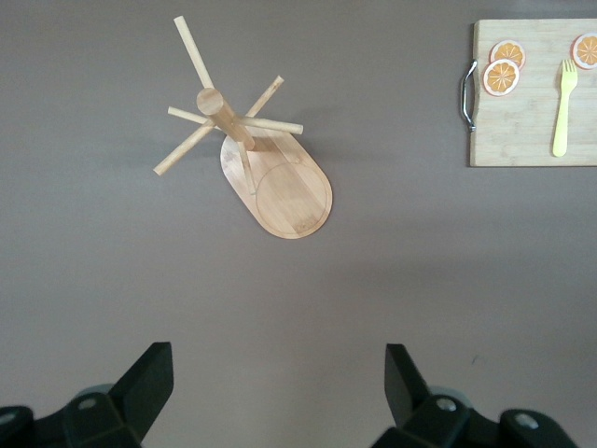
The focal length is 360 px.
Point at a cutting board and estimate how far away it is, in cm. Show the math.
Location: (513, 135)
Endpoints: (533, 20), (533, 165)
Size in pixels = 165 - 20 = 145 px
True size ≈ 23.7 cm
Distance from the camera = focal length × true size / size in pixels = 360 × 23.7 / 145 = 58.8 cm
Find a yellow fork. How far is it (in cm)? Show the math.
Location: (569, 69)
Endpoints: (560, 155), (570, 60)
Size in pixels = √((570 - 560)² + (155 - 60)²) = 96 px
True size ≈ 15.6 cm
Distance from the camera = focal length × true size / size in pixels = 360 × 15.6 / 96 = 58.5 cm
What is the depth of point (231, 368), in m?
0.65
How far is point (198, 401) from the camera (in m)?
0.66
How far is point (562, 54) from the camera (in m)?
0.60
